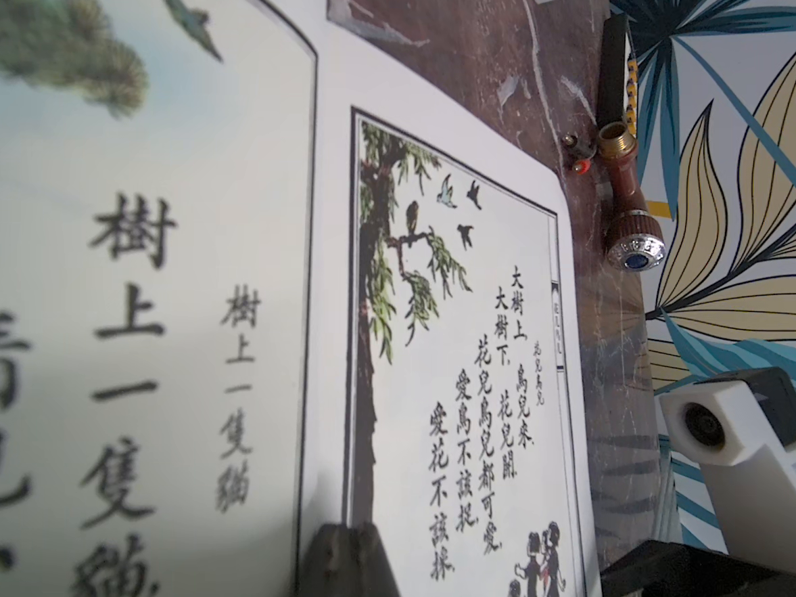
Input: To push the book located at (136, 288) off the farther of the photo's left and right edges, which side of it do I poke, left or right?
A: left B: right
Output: A
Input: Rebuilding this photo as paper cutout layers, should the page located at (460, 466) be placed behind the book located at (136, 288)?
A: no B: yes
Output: B
